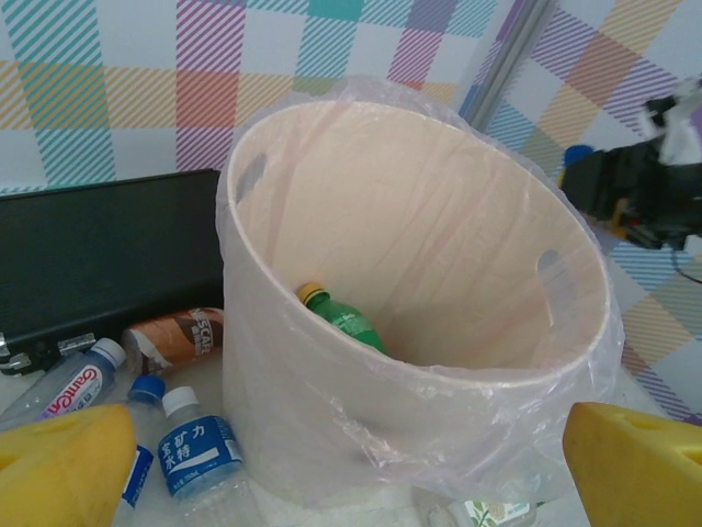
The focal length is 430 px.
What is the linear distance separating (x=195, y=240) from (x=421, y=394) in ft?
1.30

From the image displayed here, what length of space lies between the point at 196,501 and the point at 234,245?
293 millimetres

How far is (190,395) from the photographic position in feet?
1.34

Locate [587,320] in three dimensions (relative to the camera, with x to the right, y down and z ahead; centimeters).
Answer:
(15.2, 3.4, 26.8)

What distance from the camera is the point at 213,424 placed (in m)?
0.38

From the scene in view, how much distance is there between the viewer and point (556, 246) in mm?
339

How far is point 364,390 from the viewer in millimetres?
192

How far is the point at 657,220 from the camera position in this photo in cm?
35.4

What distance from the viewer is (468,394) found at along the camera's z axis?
193 mm

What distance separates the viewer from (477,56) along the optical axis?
2.642ft

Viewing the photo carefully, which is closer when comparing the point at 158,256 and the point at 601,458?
the point at 601,458

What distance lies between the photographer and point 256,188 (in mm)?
331

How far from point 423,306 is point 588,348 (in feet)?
0.84

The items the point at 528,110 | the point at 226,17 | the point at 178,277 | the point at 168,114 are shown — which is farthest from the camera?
the point at 528,110

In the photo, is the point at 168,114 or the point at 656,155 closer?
the point at 656,155

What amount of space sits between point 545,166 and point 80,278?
782 mm

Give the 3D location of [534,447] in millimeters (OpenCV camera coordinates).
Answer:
(99, 95, 222)
